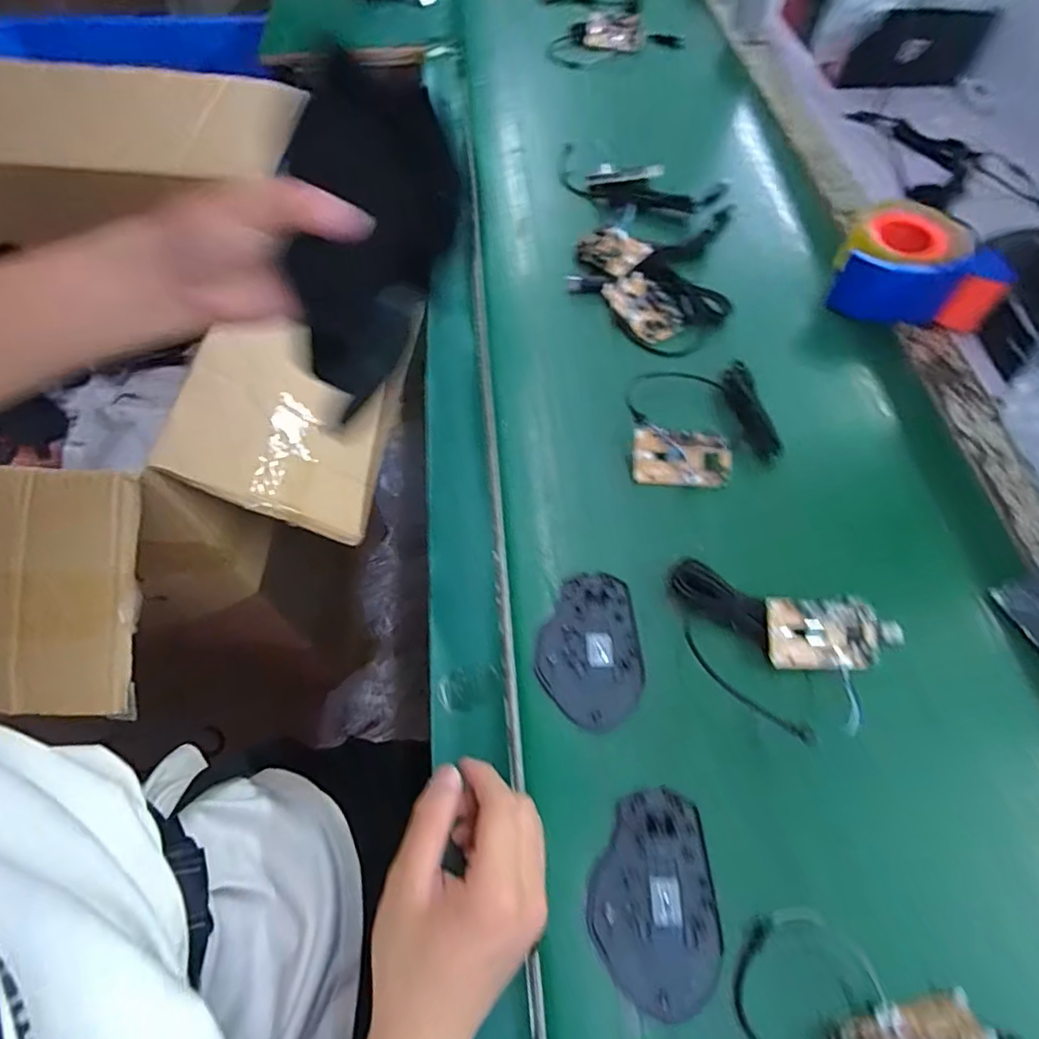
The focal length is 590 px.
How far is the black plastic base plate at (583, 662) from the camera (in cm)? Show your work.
Edges: (589, 572), (589, 731)
Physical span ≈ 11.4 cm
Span in pixels = 731 − 572 = 159 px
Distance from the camera = focal length × physical span / span in pixels = 590 × 11.4 / 159 = 42.3 cm
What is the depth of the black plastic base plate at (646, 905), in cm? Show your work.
Edges: (630, 792), (675, 1024)
Physical span ≈ 13.8 cm
Span in pixels = √((675 − 630)² + (1024 − 792)²) = 236 px
Distance from the camera = focal length × physical span / span in pixels = 590 × 13.8 / 236 = 34.5 cm
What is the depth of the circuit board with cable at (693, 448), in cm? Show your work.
Edges: (630, 442), (781, 442)
Physical span ≈ 13.2 cm
Span in pixels = 781 − 630 = 151 px
Distance from the camera = focal length × physical span / span in pixels = 590 × 13.2 / 151 = 51.6 cm
